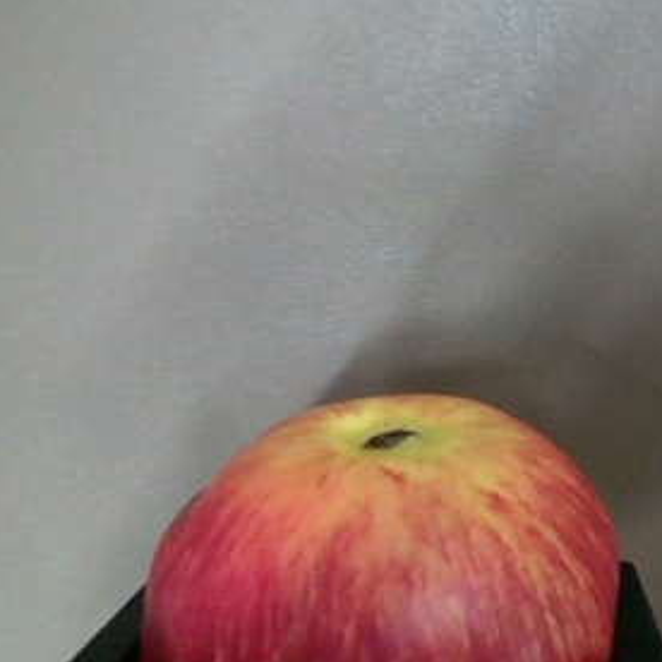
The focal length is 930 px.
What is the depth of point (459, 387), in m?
0.191
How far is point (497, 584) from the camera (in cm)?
11.6
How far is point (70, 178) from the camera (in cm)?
19.0
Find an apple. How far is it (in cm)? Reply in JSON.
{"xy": [380, 605], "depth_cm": 11.1}
